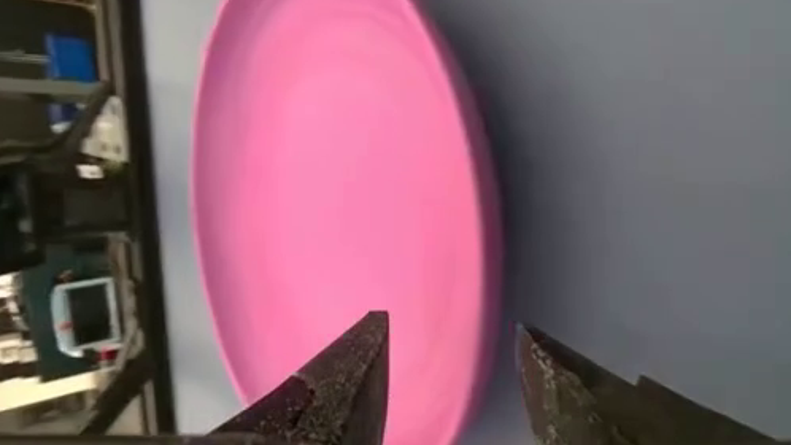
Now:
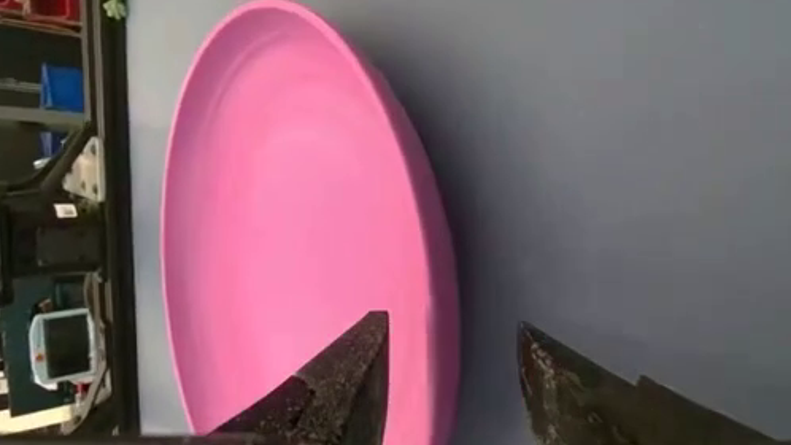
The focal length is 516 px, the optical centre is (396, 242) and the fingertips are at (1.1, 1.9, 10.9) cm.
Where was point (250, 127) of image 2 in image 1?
[279, 73]
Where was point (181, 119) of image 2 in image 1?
[209, 68]
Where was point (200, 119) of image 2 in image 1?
[230, 65]
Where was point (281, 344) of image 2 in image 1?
[320, 303]
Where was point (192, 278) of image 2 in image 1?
[224, 230]
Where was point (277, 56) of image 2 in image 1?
out of view
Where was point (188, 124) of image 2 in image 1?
[217, 70]
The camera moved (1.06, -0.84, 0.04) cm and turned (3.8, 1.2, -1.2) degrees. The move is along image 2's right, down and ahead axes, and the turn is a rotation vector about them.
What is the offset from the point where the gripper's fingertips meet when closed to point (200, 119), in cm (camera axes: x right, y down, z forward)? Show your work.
In image 1: (230, 65)
Lens distortion: small
With the camera's turn undone = (230, 65) rotated by (-3.8, -1.2, 1.2) degrees = (225, 98)
Parallax in x = 225 - 200 = 25 px
Pixels from centre = 225 - 396 = -171 px
Depth = (focal length × move right - pixels from centre × move ahead) / parallax = (516 × 1.06 - (-171) × 0.04) / 25 = (546.96 - (-6.84)) / 25 = 553.8 / 25 = 22.2 cm
Right of the camera = (x - centre x) × depth / focal length = (200 - 396) × 22.2 / 516 = -8.4 cm
Down from the camera = (y - centre y) × depth / focal length = (119 - 242) × 22.2 / 516 = -5.3 cm
Offset = (right, down, depth) - fingertips = (-8.4, -5.3, 22.2) - (1.1, 1.9, 10.9) = (-9.5, -7.2, 11.3) cm
Would closing now pinch that exact spot? no
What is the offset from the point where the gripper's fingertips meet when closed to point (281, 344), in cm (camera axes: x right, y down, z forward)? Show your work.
In image 1: (320, 303)
Lens distortion: small
With the camera's turn undone = (320, 303) rotated by (-3.8, -1.2, 1.2) degrees = (306, 337)
Parallax in x = 306 - 281 = 25 px
Pixels from centre = 306 - 396 = -90 px
Depth = (focal length × move right - pixels from centre × move ahead) / parallax = (516 × 1.06 - (-90) × 0.04) / 25 = (546.96 - (-3.6)) / 25 = 550.56 / 25 = 22.0 cm
Right of the camera = (x - centre x) × depth / focal length = (281 - 396) × 22.0 / 516 = -4.9 cm
Down from the camera = (y - centre y) × depth / focal length = (344 - 242) × 22.0 / 516 = 4.3 cm
Offset = (right, down, depth) - fingertips = (-4.9, 4.3, 22.0) - (1.1, 1.9, 10.9) = (-6.0, 2.4, 11.1) cm
Would closing now pinch that exact spot? no
